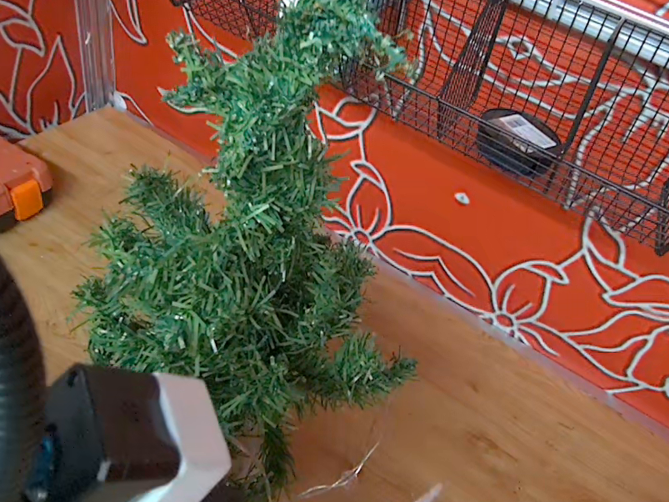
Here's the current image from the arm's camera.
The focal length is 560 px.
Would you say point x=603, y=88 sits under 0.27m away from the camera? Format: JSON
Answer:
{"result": false}
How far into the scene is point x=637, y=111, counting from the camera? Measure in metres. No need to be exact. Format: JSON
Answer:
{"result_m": 0.55}
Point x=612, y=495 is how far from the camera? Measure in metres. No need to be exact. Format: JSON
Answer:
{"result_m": 0.60}
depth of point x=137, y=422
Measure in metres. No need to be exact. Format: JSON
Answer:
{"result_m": 0.14}
